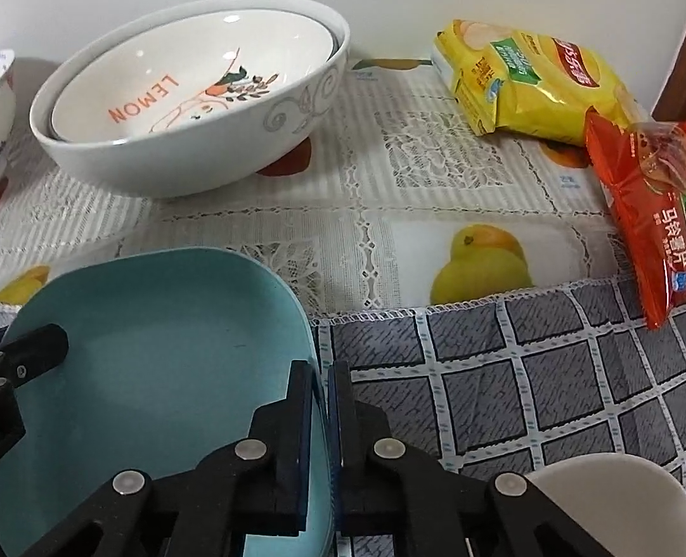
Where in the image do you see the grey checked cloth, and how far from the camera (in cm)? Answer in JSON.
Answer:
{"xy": [596, 381], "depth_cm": 14.8}

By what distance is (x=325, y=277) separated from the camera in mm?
174

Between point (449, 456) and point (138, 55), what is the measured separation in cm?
31.8

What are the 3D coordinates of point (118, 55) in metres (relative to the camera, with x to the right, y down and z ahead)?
(-0.162, -0.165, 0.218)

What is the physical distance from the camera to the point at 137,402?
135 millimetres

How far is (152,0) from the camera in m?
0.230

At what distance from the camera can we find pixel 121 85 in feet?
0.741

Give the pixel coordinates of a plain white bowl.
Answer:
[622, 538]

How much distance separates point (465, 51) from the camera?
23.0 centimetres

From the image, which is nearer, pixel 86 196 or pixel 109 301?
pixel 109 301

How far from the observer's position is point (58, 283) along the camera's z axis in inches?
5.40

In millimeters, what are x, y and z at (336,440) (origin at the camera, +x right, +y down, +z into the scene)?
(-1, 36, 82)

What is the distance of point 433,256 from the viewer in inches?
7.15

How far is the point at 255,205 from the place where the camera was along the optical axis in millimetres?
200

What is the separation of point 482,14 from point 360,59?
0.403 feet

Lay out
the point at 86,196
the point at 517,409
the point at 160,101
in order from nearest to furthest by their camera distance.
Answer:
the point at 517,409 → the point at 86,196 → the point at 160,101

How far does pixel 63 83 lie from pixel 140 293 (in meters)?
0.174

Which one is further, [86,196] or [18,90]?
[18,90]

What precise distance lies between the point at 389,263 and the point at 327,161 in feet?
0.275
